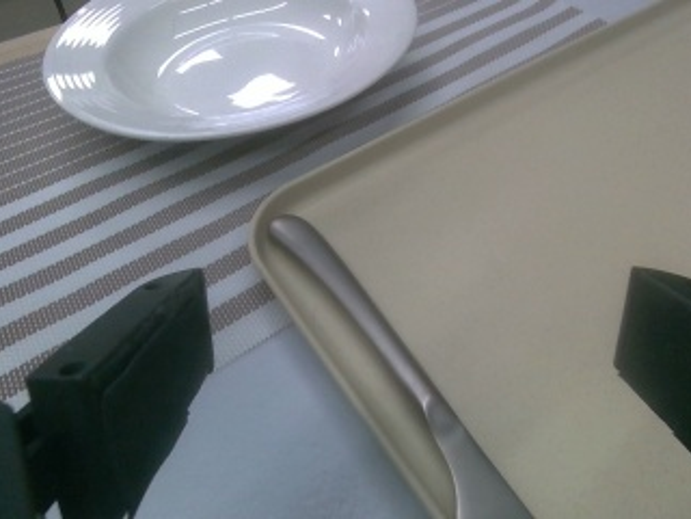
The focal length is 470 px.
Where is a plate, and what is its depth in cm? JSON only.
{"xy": [184, 70], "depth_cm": 29.1}
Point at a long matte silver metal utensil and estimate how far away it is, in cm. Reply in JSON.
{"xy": [486, 498], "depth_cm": 14.6}
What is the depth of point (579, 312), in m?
0.18
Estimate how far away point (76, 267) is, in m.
0.21
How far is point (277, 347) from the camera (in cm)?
18.3
